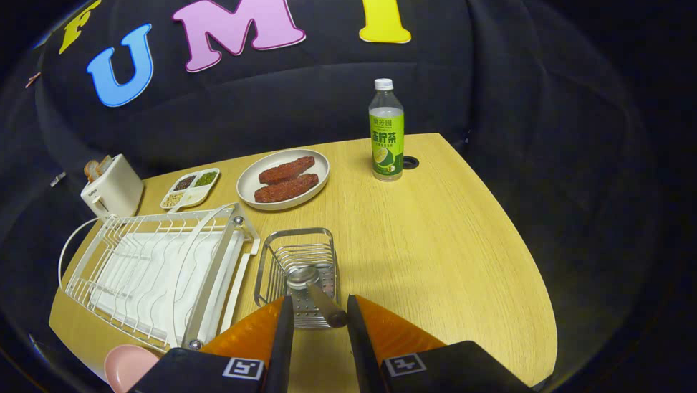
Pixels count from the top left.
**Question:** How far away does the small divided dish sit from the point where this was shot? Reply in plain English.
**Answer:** Estimated at 49.3 centimeters.

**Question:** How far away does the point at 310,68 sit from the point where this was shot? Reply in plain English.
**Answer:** Roughly 54.1 centimeters from the viewpoint.

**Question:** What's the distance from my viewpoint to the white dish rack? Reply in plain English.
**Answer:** Depth: 29.1 centimeters.

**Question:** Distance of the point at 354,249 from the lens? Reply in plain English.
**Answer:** Estimated at 32.4 centimeters.

